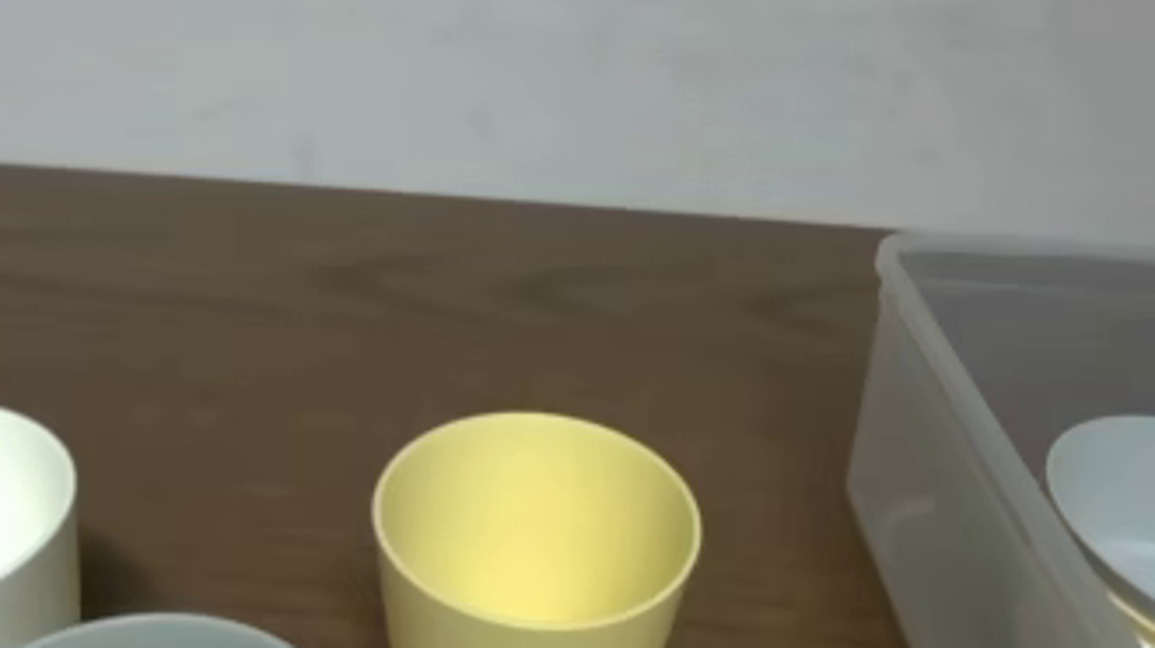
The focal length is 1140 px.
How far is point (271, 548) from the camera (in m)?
0.364
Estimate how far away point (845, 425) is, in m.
0.469
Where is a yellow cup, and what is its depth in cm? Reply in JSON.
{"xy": [537, 520], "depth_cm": 30.2}
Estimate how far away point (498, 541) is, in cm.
30.3
